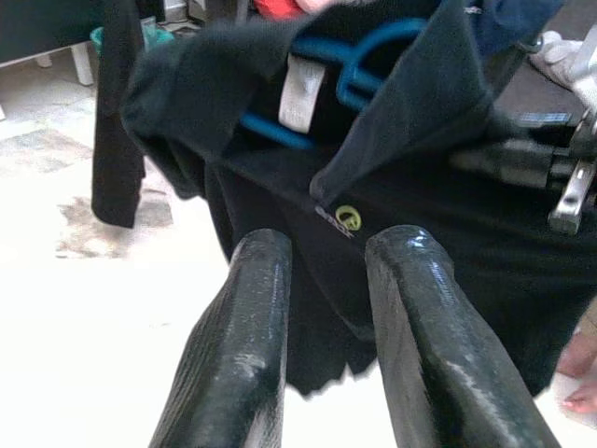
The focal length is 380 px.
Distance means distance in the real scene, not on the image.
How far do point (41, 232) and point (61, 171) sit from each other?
0.876 ft

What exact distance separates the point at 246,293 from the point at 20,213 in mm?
1230

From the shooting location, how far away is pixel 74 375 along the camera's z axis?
763mm

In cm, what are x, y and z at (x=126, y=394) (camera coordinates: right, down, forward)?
(-36.2, 34.7, 75.8)

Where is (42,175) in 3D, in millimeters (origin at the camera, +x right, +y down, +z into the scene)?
(-803, -147, 1143)

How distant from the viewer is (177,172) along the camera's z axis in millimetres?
328

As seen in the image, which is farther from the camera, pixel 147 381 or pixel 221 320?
pixel 147 381

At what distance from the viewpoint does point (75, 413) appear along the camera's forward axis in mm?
718

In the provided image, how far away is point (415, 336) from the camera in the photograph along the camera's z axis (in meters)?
0.06

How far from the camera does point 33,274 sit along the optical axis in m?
0.90

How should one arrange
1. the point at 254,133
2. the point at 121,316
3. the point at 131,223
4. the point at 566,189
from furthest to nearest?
the point at 131,223 → the point at 121,316 → the point at 254,133 → the point at 566,189

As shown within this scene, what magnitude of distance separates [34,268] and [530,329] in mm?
1039

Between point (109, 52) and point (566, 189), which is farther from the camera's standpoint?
point (109, 52)

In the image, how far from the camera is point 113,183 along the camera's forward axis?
0.93 meters

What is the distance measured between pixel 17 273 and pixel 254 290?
1079mm

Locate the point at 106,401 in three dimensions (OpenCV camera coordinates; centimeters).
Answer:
(-39.3, 35.4, 74.1)

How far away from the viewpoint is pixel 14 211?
1.03 m

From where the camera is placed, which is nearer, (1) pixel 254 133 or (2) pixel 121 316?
(1) pixel 254 133

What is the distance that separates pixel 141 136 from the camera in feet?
0.94

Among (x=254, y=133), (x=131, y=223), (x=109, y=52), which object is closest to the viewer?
(x=254, y=133)

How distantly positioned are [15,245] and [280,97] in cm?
101.2

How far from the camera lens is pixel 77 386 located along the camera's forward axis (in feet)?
2.46

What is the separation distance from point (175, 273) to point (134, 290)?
0.11 metres
